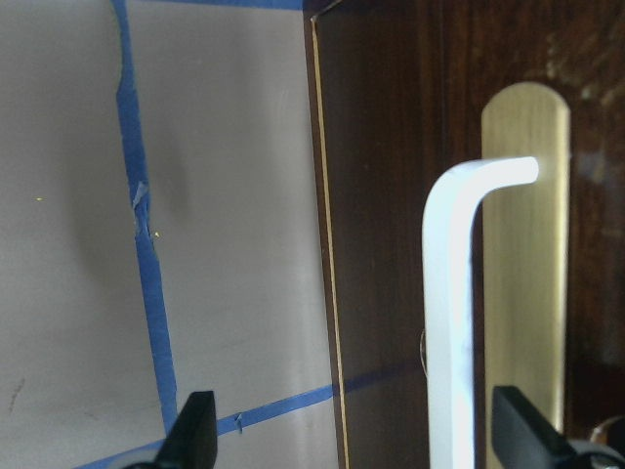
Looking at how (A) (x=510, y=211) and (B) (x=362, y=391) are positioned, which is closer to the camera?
(A) (x=510, y=211)

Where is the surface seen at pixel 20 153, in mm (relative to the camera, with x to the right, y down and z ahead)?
(-139, -37, 211)

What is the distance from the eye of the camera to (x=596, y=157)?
12.0 centimetres

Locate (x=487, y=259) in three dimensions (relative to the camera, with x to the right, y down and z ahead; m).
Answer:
(0.055, 0.008, 0.146)

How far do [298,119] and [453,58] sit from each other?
0.125m

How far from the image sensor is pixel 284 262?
0.277 meters

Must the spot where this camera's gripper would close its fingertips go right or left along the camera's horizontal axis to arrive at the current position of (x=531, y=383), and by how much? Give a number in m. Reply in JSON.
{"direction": "right", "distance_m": 0.055}

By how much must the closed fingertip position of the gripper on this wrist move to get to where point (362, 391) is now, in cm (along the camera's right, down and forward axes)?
(1.4, 3.0, 9.4)

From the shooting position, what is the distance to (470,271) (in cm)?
13.3

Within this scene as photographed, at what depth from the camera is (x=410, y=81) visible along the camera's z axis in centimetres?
17.9

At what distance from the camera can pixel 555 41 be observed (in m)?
0.125

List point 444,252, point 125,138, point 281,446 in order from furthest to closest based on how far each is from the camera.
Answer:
point 281,446 > point 125,138 > point 444,252

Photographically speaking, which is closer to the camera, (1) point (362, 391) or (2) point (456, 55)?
(2) point (456, 55)

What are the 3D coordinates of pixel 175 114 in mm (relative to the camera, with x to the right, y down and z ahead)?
(-75, -63, 238)

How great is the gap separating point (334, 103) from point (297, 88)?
41 mm

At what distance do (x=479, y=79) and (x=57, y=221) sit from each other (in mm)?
200

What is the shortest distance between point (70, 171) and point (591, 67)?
0.219 metres

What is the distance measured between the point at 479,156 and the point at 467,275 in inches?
1.82

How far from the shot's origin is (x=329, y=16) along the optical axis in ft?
0.743

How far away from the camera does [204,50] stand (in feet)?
0.789

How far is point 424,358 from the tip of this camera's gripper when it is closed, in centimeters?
4.9

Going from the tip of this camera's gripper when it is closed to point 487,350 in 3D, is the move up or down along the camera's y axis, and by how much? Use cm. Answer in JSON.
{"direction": "up", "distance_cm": 2.0}

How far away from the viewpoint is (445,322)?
5.23 inches

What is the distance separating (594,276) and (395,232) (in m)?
0.090

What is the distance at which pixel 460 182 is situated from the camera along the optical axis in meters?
0.126

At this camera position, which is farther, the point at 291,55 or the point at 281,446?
the point at 281,446

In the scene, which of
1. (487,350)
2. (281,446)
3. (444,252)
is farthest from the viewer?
(281,446)
